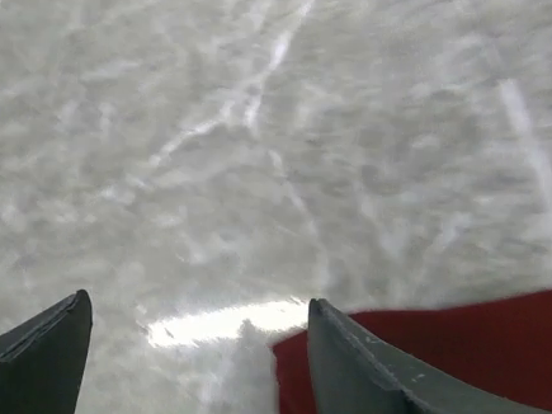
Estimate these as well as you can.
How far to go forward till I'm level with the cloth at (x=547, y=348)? 1.4 in.
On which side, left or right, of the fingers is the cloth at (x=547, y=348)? Right.
